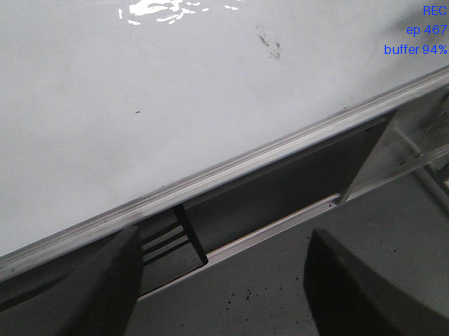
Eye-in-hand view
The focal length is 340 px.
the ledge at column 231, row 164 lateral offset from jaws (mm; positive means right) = 8
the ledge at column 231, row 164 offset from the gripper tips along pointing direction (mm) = 180
